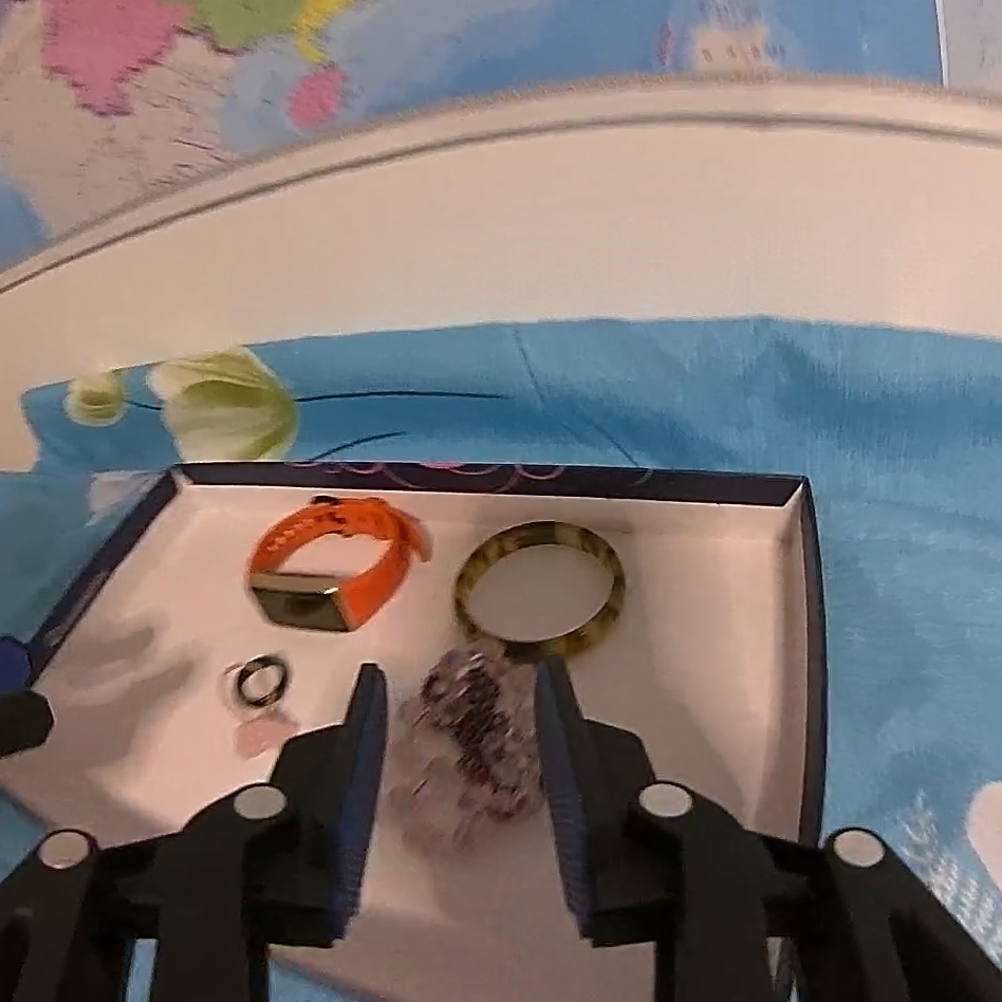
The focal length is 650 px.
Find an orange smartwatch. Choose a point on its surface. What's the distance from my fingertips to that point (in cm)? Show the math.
Where the fingertips would meet: at (462, 700), depth: about 12.9 cm
Orange smartwatch: at (292, 599), depth: about 23.6 cm
Forward = object depth - fingertip depth = 23.6 - 12.9 = 10.7 cm
Right of the fingertips: about -6.3 cm
Down from the fingertips: about -0.7 cm
Distance = sqrt(forward^2 + right^2 + down^2) = sqrt(10.7^2 + (-6.3)^2 + (-0.7)^2) = 12.4 cm
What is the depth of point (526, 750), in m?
0.18
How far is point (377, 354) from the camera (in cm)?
33.3
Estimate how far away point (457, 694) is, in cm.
20.5
